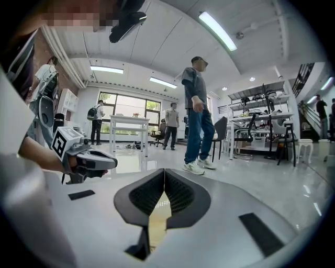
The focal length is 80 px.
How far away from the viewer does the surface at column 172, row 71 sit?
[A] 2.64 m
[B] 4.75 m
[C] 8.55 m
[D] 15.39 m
[A] 2.64 m

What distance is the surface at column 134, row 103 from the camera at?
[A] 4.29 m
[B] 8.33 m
[A] 4.29 m

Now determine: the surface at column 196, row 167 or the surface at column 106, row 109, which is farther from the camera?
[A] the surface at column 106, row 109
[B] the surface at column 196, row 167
[A] the surface at column 106, row 109

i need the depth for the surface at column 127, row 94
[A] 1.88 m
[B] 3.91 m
[B] 3.91 m

